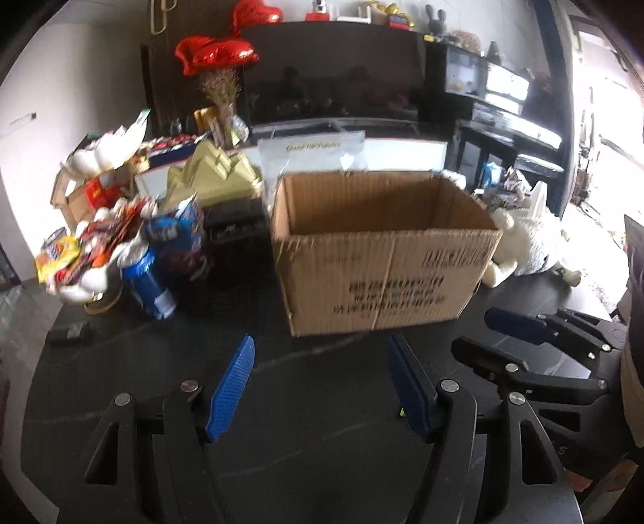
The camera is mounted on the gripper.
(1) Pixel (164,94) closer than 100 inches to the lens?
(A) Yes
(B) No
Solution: A
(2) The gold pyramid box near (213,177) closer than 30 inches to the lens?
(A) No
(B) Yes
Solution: B
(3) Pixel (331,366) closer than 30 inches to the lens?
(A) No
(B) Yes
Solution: B
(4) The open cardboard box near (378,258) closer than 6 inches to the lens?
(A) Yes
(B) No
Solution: B
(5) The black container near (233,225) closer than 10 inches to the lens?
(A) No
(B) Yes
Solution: A
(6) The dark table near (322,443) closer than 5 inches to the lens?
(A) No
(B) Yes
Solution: A
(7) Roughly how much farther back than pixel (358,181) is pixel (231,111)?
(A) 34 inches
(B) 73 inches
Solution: A
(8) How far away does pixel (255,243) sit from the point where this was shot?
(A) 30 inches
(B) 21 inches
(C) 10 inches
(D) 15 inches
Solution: D
